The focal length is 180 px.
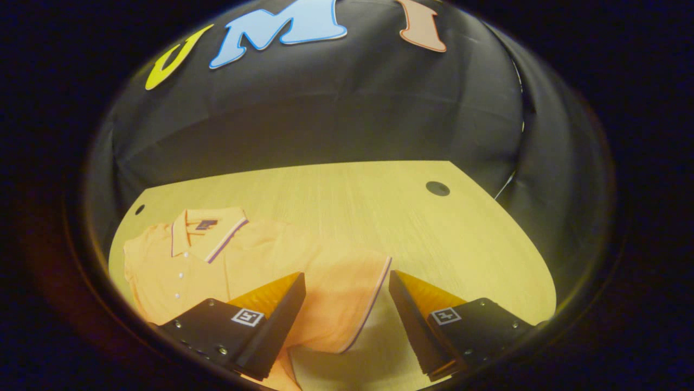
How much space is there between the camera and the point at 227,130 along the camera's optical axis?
316mm

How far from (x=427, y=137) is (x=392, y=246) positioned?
0.362 metres

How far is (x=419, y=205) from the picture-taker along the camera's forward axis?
0.282 metres

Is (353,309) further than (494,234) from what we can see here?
No

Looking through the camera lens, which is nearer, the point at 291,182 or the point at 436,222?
the point at 436,222

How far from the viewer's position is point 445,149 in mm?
433

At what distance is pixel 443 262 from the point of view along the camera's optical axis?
0.604 feet

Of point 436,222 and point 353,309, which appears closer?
point 353,309

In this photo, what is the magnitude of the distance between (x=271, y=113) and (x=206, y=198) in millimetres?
265

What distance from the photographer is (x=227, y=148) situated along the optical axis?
13.66 inches

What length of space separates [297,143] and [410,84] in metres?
0.321

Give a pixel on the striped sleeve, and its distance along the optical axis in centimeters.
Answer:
(352, 304), 15.0 centimeters

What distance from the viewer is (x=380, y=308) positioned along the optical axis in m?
0.146

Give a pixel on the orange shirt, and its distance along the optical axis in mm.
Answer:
(227, 260), 179 mm

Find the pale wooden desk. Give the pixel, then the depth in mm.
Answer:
[379,207], 281 mm

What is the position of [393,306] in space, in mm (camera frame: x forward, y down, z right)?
(147, 127, 48)

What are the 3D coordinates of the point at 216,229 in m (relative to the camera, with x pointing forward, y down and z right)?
(0.220, 0.055, -0.217)

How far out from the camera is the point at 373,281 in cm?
17.3

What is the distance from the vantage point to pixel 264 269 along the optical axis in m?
0.175

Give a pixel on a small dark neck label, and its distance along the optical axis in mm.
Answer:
(206, 224), 228 mm

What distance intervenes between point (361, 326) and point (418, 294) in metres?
0.083
